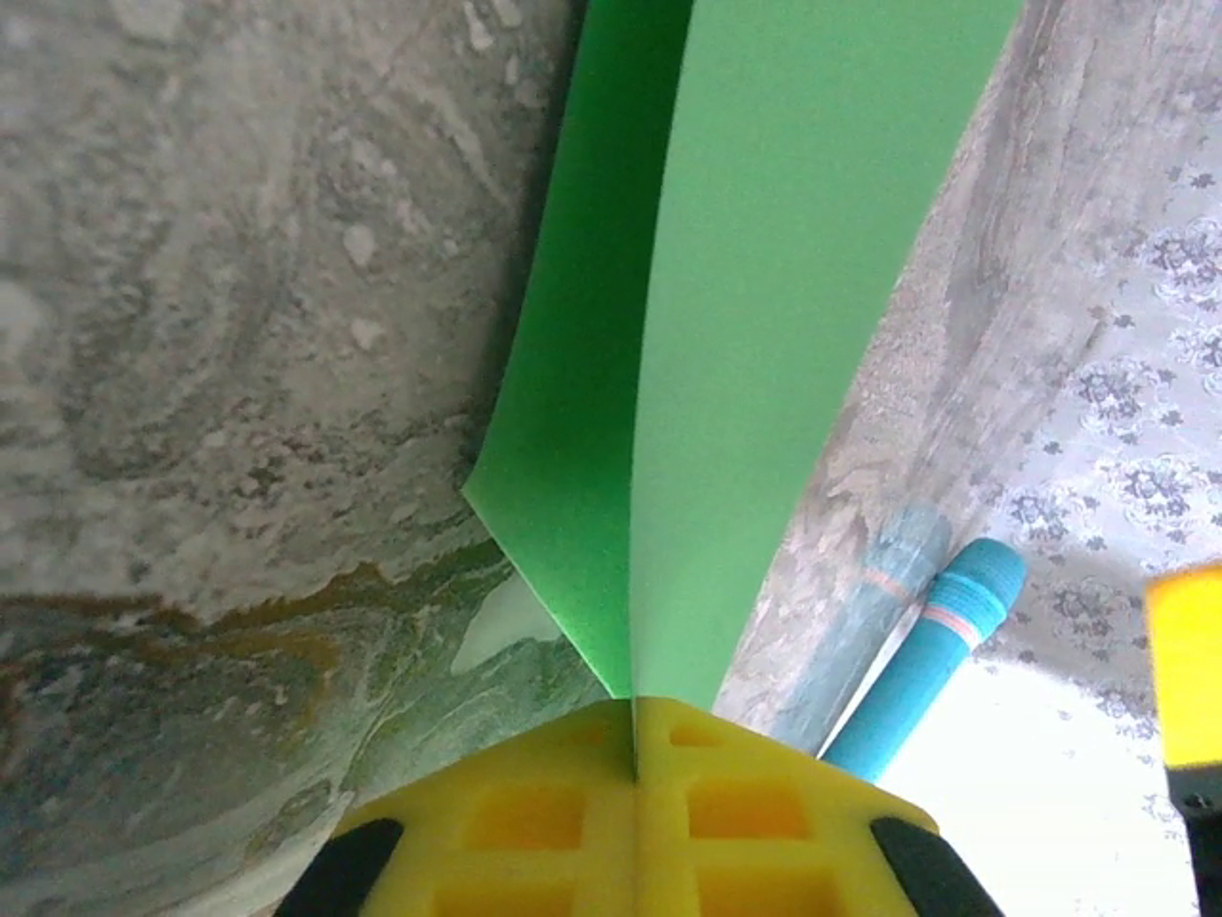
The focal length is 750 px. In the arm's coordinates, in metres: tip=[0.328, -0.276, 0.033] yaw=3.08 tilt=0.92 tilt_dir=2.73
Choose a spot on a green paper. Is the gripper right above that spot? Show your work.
Green paper: at (684, 358)
Where the gripper would land: (526, 661)
Offset right in the image ≈ 0.028 m
Offset up in the image ≈ 0.037 m
Image right, in the arm's axes = (cos(yaw), sin(yaw)) = (cos(3.08), sin(3.08)) = (-0.998, 0.062)
Image up, in the arm's axes = (-sin(yaw), cos(yaw)) = (-0.062, -0.998)
Move = offset right × image right + offset up × image up = 0.028 × (-0.998, 0.062) + 0.037 × (-0.062, -0.998) = (-0.030, -0.035) m
Target = tip + move = (0.328, -0.276) + (-0.030, -0.035) = (0.298, -0.311) m
Length of the move = √((-0.030)² + (-0.035)²) = 0.046 m
Lined up (within 0.02 m)? 0.046 ≥ 0.02, so no
